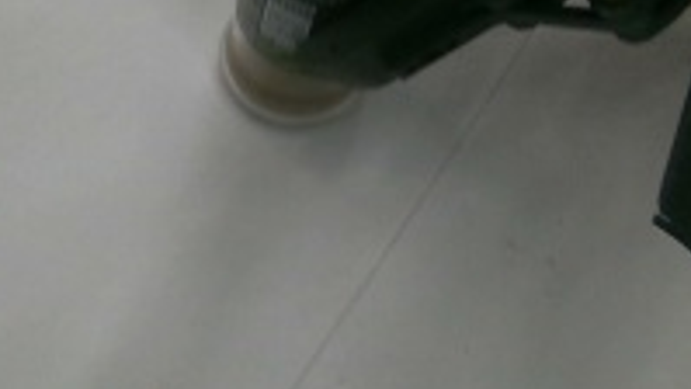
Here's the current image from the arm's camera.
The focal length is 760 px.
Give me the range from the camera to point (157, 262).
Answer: Its depth is about 183 mm.
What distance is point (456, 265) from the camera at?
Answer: That's 202 mm.
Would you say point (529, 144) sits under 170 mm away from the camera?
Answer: Nope
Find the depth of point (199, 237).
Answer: Looks like 188 mm.
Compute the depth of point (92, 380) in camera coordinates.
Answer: Estimated at 169 mm.
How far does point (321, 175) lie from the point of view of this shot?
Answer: Roughly 203 mm.
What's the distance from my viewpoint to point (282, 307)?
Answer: I'd estimate 186 mm.
